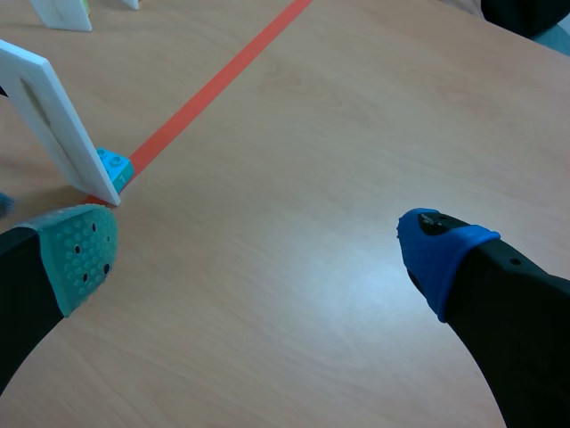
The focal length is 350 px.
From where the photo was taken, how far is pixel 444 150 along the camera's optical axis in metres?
0.389

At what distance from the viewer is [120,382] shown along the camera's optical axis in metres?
0.250

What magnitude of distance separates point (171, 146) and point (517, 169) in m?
0.378

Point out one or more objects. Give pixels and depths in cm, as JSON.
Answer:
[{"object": "plaque", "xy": [49, 116], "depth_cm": 21.8}]

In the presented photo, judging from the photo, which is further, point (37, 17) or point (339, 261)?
point (37, 17)

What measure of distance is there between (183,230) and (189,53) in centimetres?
22.9

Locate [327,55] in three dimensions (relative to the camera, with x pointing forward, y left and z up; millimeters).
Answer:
(436, -46, 196)

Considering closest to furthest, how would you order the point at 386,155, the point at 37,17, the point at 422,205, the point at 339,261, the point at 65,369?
the point at 65,369
the point at 339,261
the point at 422,205
the point at 386,155
the point at 37,17

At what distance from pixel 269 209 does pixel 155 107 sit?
16.8cm

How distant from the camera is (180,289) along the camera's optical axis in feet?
0.933

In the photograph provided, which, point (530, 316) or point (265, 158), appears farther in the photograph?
point (265, 158)

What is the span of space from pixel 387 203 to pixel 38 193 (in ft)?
1.063

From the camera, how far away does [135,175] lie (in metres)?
0.327

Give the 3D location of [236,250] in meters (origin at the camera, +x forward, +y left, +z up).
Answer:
(0.306, 0.047, -0.033)

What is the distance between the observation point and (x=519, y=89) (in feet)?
1.480

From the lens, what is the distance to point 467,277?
8.4 centimetres

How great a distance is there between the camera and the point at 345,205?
0.341 m

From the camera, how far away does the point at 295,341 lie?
27.8 cm
